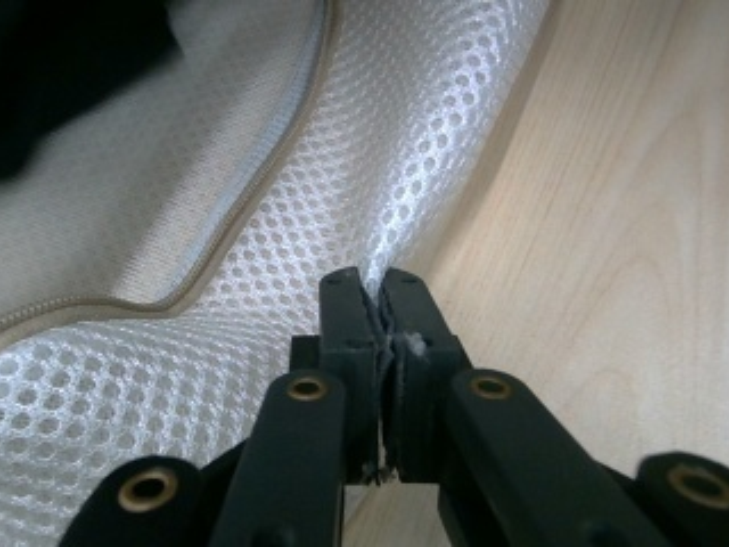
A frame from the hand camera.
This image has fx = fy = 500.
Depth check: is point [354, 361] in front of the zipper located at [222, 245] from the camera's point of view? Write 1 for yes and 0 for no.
1
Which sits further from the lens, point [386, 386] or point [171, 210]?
point [171, 210]
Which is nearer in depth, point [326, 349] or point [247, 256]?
point [326, 349]
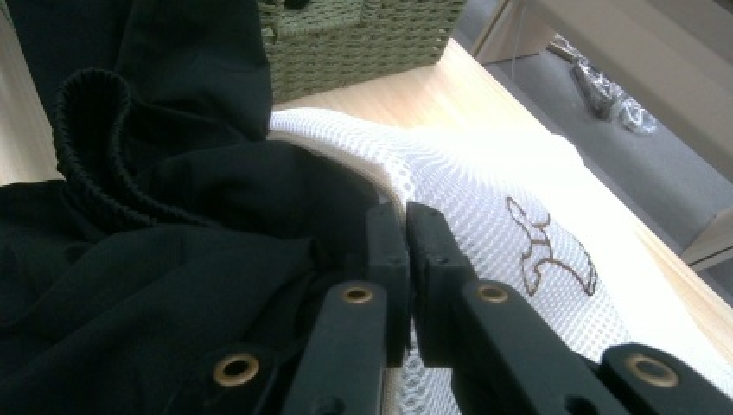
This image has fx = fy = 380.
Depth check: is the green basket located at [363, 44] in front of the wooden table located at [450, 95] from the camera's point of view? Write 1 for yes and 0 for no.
1
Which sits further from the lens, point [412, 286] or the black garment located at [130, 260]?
black garment located at [130, 260]
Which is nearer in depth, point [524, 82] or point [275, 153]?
point [275, 153]
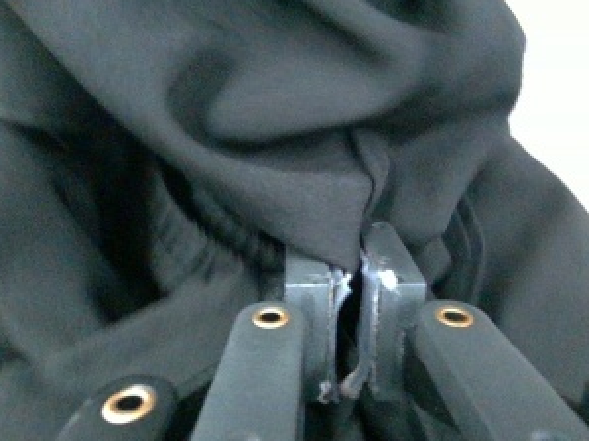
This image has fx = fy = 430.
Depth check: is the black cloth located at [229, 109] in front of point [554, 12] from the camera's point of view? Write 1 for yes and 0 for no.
1
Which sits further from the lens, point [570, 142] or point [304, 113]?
point [570, 142]
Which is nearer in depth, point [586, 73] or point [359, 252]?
point [359, 252]
